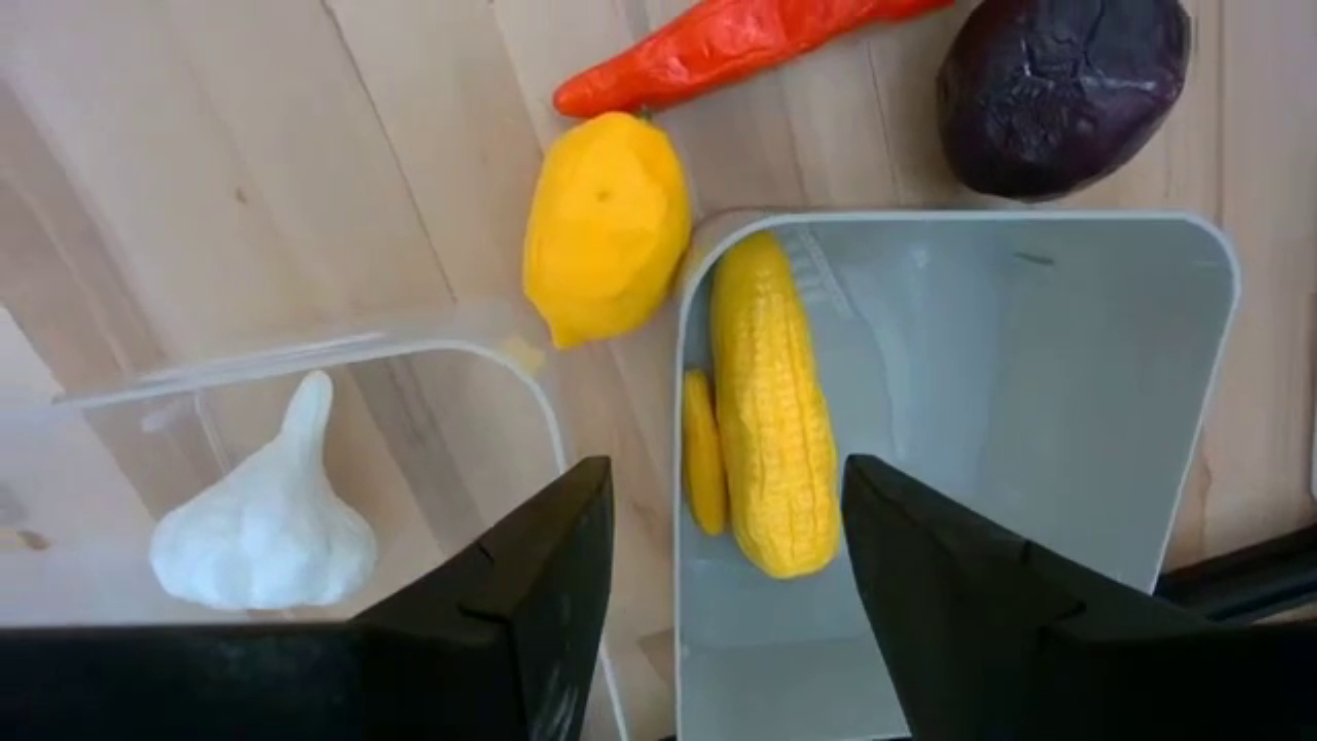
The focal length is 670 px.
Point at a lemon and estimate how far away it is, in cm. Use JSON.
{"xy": [603, 227], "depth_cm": 17.8}
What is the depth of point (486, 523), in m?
0.251
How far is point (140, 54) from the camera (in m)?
0.190
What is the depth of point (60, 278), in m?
0.207
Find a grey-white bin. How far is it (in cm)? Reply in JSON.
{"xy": [1071, 412], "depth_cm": 20.8}
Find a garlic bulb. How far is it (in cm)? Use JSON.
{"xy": [268, 523], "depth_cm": 18.9}
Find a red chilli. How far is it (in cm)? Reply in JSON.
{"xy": [743, 48], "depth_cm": 18.4}
